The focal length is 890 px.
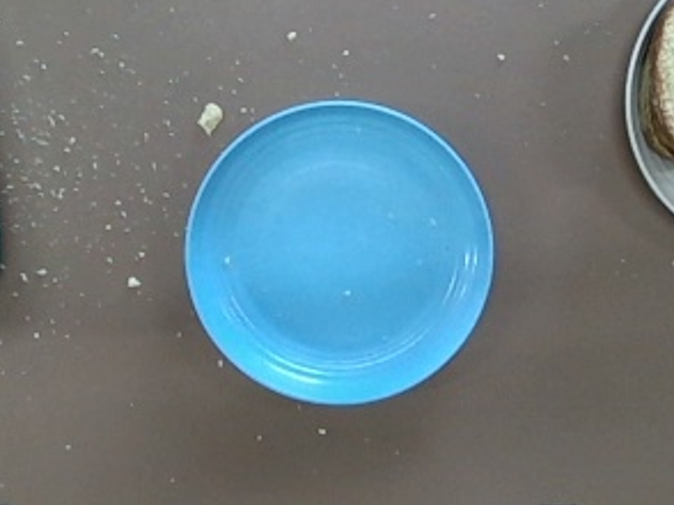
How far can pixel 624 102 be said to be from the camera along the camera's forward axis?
1.893 ft

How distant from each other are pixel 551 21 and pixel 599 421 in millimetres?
272

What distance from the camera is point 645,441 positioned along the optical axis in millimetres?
620

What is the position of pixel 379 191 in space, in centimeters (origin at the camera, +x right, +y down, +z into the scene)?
(2.8, -4.0, 58.0)

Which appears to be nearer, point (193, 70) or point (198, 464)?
point (193, 70)

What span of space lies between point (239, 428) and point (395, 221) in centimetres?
17.9

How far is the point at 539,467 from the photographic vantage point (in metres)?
0.623

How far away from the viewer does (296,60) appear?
1.876 feet

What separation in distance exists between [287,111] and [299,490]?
0.262 meters

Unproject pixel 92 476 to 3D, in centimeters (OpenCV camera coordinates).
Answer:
(-16.9, 15.4, 62.5)

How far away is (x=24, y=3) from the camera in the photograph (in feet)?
1.853

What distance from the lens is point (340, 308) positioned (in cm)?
59.7

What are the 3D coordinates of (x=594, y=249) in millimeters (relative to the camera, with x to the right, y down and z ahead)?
(172, -3, 595)

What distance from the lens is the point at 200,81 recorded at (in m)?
0.574

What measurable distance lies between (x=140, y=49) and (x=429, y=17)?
0.189m

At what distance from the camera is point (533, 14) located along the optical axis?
56.7cm

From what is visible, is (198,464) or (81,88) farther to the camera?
(198,464)

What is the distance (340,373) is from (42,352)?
0.667 ft

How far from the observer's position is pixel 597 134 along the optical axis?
581mm

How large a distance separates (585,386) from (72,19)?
0.421 metres

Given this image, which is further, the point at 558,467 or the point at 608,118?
the point at 558,467
